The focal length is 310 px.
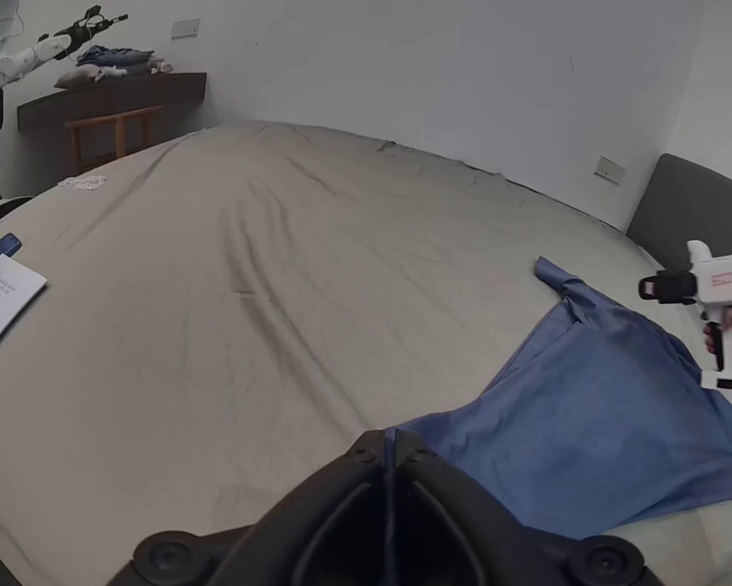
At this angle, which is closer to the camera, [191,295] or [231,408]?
[231,408]

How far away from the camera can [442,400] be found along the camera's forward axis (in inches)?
9.38

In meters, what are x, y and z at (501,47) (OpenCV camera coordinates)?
(0.534, -1.029, 0.936)

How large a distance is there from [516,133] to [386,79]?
607mm

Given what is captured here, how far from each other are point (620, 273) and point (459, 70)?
3.307ft

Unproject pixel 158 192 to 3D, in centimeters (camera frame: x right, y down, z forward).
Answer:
(-37.9, -18.3, 46.6)

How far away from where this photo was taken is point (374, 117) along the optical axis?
1203 millimetres

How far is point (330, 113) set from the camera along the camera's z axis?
1217 mm

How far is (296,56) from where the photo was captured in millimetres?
1079

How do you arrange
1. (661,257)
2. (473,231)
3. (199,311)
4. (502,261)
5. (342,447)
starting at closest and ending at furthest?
(342,447)
(199,311)
(502,261)
(473,231)
(661,257)

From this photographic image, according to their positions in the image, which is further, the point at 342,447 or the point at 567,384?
the point at 567,384

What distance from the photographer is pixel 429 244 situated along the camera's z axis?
1.561ft

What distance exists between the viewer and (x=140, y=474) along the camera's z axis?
14.4cm

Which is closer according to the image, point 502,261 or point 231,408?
point 231,408

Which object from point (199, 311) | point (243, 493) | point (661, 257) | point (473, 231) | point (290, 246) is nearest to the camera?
point (243, 493)

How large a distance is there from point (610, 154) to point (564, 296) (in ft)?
4.102

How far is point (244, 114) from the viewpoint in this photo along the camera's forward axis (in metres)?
1.251

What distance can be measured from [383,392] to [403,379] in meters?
0.024

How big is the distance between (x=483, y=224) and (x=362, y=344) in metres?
0.469

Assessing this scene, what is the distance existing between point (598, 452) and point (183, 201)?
0.654m

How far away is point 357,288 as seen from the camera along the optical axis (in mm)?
344

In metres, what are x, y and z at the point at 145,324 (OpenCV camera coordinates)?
(-0.204, 0.028, 0.241)

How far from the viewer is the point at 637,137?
980 millimetres
